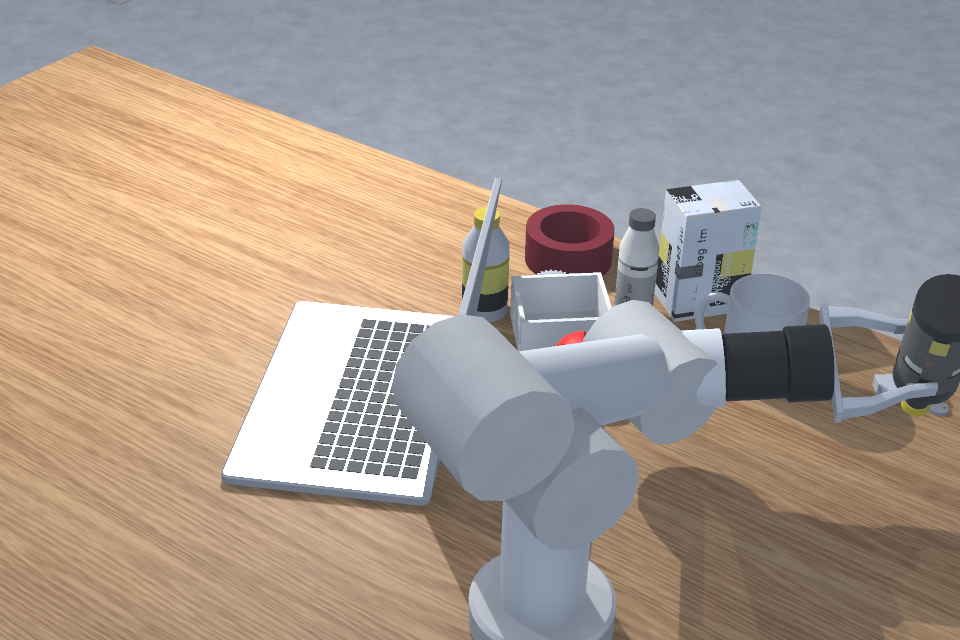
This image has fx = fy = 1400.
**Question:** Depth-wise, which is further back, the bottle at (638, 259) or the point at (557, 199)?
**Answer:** point at (557, 199)

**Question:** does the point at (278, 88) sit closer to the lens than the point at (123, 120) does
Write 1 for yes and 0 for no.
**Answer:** 0

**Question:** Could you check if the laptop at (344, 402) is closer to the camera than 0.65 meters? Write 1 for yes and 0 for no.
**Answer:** 0

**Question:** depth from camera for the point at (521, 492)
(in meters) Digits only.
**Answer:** 1.08

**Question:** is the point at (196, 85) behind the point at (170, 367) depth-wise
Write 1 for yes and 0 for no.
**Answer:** 1

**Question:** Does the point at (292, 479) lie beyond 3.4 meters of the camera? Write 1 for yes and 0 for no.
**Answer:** 0

